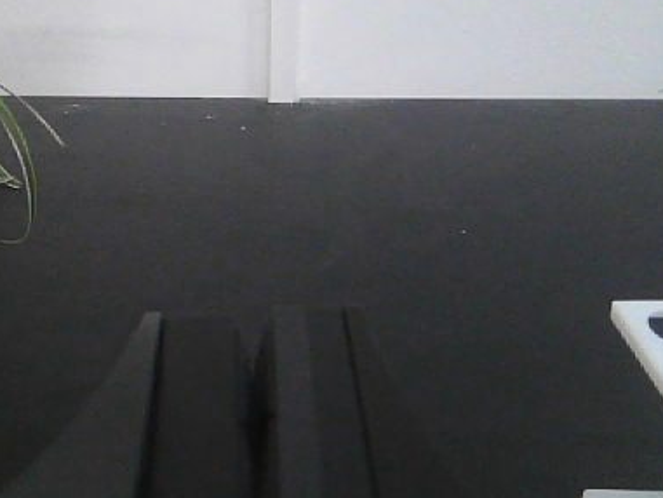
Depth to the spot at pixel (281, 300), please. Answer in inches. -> 19.0 in
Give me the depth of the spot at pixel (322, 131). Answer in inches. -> 28.3 in
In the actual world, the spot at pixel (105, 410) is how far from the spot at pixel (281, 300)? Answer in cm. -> 39.2 cm
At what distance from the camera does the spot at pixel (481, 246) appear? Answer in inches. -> 21.8 in
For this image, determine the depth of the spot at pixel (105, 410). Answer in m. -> 0.092 m
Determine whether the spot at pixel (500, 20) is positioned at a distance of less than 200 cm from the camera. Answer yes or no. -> Yes
